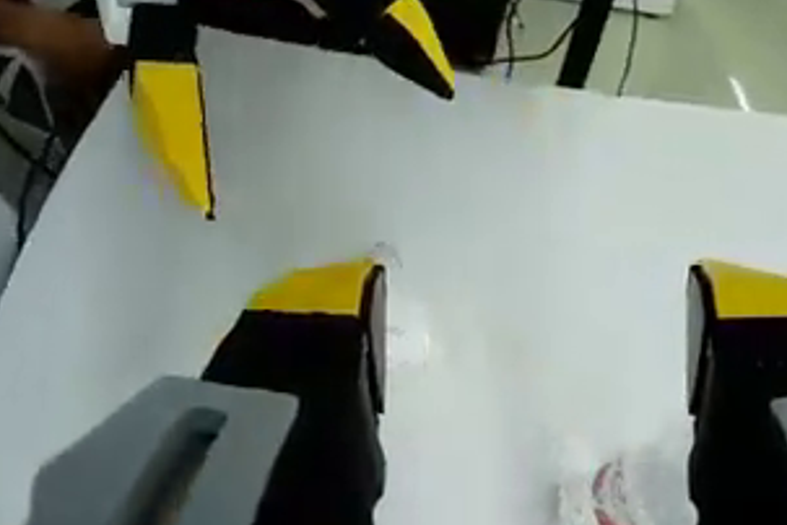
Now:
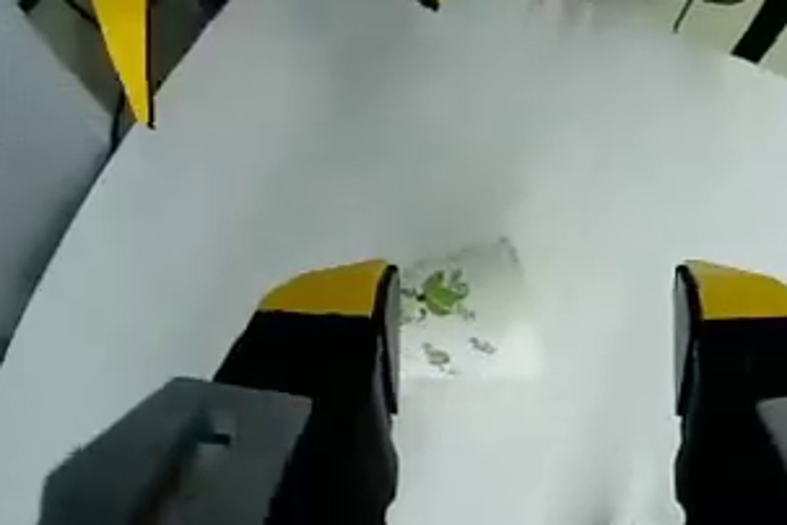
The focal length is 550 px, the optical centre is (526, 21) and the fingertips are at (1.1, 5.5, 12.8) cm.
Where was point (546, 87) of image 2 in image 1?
[401, 135]
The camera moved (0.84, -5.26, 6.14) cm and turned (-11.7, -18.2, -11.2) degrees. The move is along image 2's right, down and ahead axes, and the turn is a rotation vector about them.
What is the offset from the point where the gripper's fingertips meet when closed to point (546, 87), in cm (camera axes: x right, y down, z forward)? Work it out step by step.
In image 1: (401, 135)
Lens distortion: small
With the camera's turn undone = (401, 135) rotated by (11.7, 18.2, 11.2) degrees = (570, 11)
Parallax in y = 11 − 87 = -76 px
Pixels from centre = 11 − 21 = -10 px
Depth = (focal length × move down − pixels from centre × move ahead) / parallax = (550 × (-5.26) − (-10) × 6.14) / (-76) = (-2893 − (-61.4)) / (-76) = -2831.6 / (-76) = 37.3 cm
Right of the camera = (x − centre x) × depth / focal length = (546 − 526) × 37.3 / 550 = 1.4 cm
Down from the camera = (y − centre y) × depth / focal length = (87 − 21) × 37.3 / 550 = 4.5 cm
From the fingertips = (right, down, depth) − fingertips = (1.4, 4.5, 37.3) − (1.1, 5.5, 12.8) = (0.3, -1.0, 24.5) cm
Between the fingers? no
